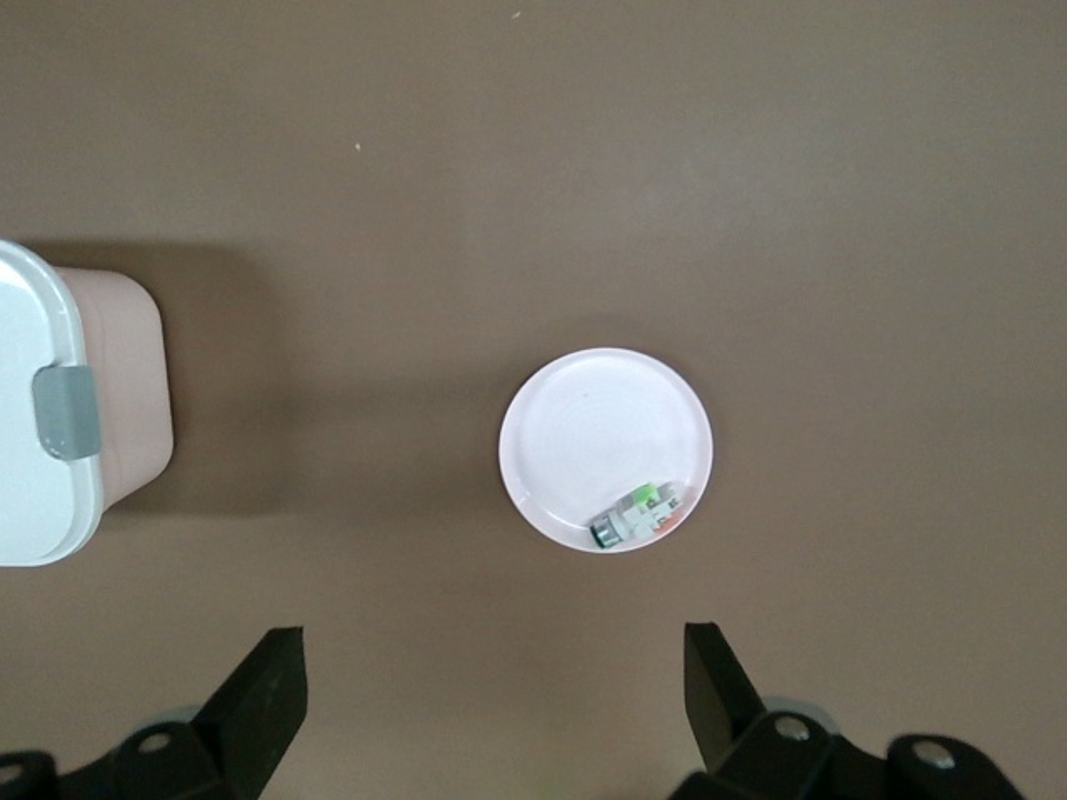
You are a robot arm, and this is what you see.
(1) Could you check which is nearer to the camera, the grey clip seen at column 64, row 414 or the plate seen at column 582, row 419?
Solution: Closer: the grey clip
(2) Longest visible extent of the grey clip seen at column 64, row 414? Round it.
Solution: around 7 cm
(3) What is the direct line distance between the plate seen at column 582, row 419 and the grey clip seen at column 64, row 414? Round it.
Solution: Close to 39 cm.
